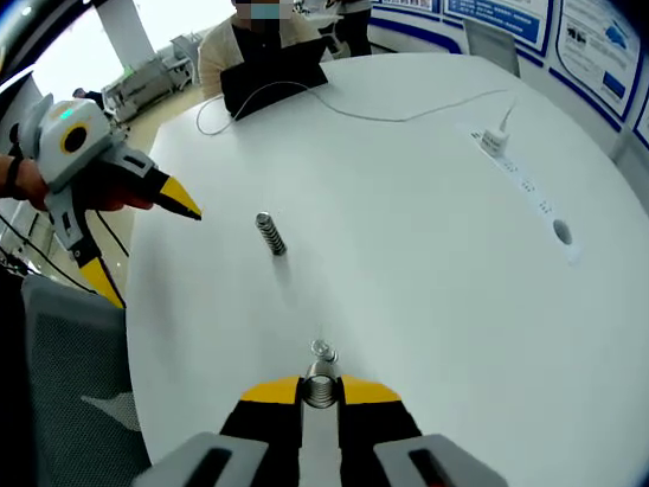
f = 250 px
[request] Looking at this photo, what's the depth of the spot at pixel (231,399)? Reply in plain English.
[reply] Approximately 7.3 inches.
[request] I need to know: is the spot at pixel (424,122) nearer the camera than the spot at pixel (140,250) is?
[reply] no
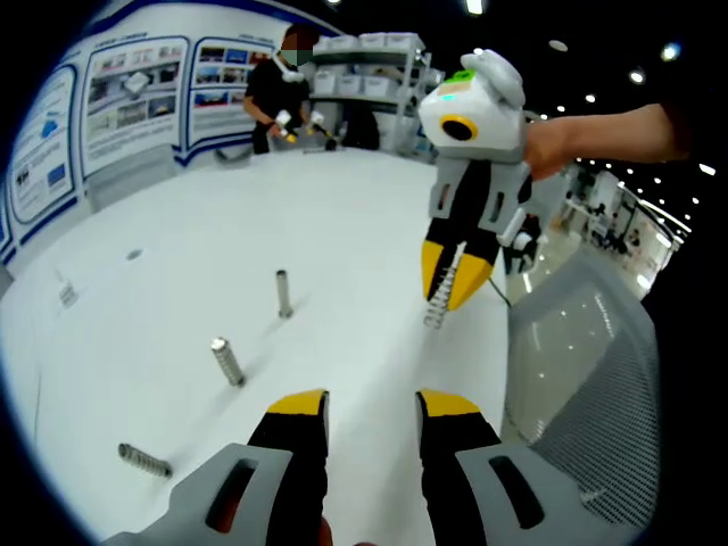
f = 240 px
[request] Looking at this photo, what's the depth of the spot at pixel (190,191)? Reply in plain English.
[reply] Approximately 22.0 inches.
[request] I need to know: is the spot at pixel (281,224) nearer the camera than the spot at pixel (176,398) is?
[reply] no
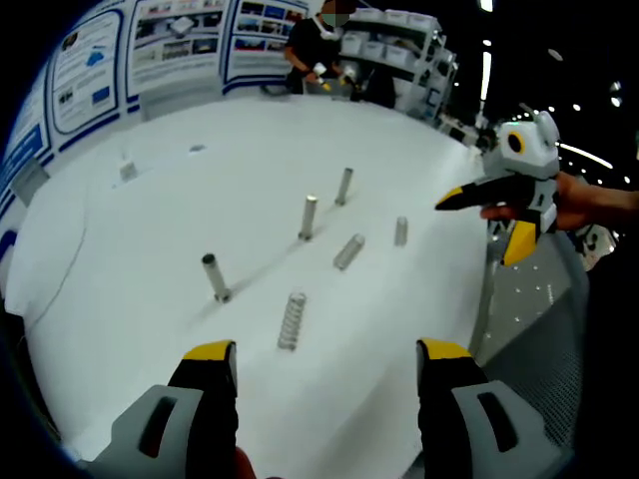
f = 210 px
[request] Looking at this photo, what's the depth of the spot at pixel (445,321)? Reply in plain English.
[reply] Approximately 8.1 inches.
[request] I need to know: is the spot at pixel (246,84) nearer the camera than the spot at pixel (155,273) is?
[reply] no
